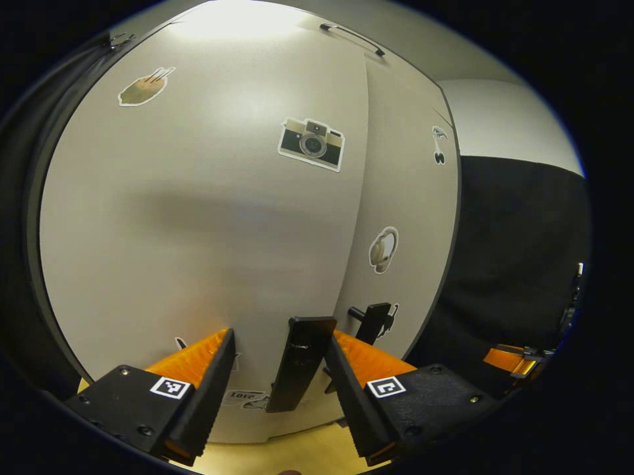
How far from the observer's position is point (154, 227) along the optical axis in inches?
3.61

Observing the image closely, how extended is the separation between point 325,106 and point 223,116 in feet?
0.24

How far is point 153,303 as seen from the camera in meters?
0.10

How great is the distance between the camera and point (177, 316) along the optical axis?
10.4cm

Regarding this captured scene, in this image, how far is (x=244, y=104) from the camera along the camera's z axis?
10.2 centimetres

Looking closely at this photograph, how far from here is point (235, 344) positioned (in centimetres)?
12.5

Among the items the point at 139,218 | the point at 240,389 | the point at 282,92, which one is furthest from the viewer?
the point at 240,389

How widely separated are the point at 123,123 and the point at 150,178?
0.169ft

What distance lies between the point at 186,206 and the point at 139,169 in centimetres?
4.0

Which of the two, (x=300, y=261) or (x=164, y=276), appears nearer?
(x=164, y=276)

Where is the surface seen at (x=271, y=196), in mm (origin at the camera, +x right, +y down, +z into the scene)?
(-27, -28, 121)

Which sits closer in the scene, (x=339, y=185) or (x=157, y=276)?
(x=157, y=276)

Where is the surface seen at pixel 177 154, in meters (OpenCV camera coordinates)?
(-0.075, -0.054, 0.091)

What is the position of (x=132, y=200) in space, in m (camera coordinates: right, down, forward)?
(-0.101, -0.025, 0.083)

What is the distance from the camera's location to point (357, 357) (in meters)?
0.10

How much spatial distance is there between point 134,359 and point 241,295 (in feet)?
0.38

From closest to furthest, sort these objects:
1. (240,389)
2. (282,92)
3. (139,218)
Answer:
(139,218) → (282,92) → (240,389)

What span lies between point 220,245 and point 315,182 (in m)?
0.07

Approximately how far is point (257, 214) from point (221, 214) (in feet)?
0.07

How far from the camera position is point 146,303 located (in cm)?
9.4

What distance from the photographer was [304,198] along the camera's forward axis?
5.15 inches

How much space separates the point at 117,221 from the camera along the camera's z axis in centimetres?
8.0

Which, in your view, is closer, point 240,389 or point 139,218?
point 139,218
